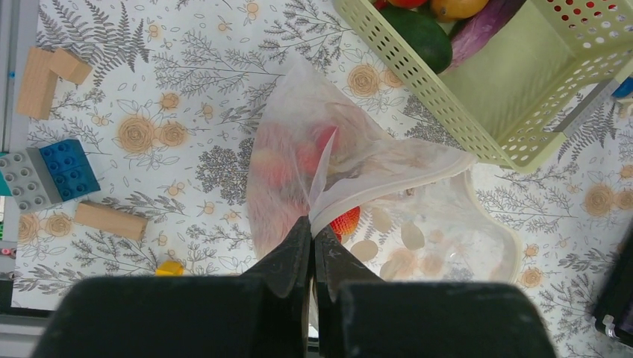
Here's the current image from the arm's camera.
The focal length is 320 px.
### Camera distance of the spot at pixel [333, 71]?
around 39.1 centimeters

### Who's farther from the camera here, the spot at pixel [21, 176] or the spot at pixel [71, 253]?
the spot at pixel [71, 253]

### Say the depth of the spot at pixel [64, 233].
around 37.8 centimeters

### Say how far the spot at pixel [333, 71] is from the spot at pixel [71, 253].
around 38.5 centimeters

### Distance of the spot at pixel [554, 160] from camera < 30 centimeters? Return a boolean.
false

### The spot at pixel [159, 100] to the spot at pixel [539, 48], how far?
around 47.9 centimeters

